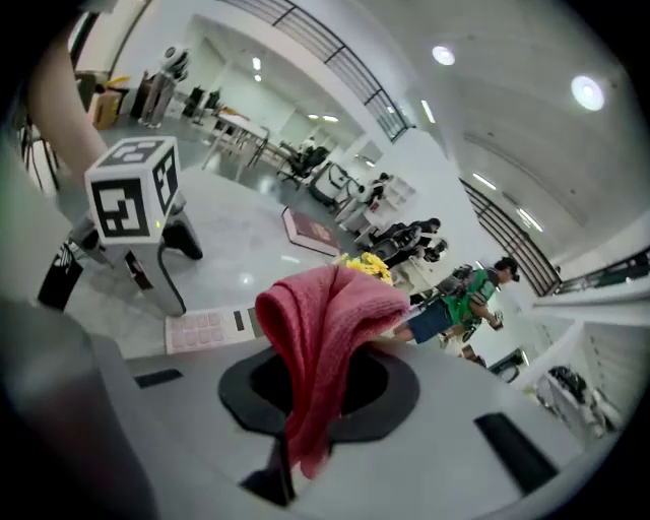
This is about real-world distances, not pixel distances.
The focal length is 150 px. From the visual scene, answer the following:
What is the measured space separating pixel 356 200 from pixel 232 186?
3.481 meters

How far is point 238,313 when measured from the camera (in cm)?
20.5

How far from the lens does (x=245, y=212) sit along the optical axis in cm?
41.6

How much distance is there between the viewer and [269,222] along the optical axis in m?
0.470

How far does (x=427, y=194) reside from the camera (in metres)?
2.955

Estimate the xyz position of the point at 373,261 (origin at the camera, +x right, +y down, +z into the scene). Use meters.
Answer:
(0.133, 0.022, 0.405)

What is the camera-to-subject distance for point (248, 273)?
0.969 feet

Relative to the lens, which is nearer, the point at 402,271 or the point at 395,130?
the point at 402,271

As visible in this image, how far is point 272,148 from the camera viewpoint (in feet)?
11.268

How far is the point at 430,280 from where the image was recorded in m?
2.673

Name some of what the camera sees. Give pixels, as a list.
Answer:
- red cloth [323, 339]

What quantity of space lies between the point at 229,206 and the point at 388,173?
14.214 ft

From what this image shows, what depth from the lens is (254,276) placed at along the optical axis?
30.2 centimetres

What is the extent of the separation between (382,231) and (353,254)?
1.028 metres

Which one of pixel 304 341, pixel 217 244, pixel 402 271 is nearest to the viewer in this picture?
pixel 304 341

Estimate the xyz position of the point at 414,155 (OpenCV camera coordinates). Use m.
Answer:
(2.309, -2.492, 3.169)

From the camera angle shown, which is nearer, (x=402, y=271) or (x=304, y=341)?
(x=304, y=341)

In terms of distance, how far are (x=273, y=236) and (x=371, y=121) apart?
4528 mm
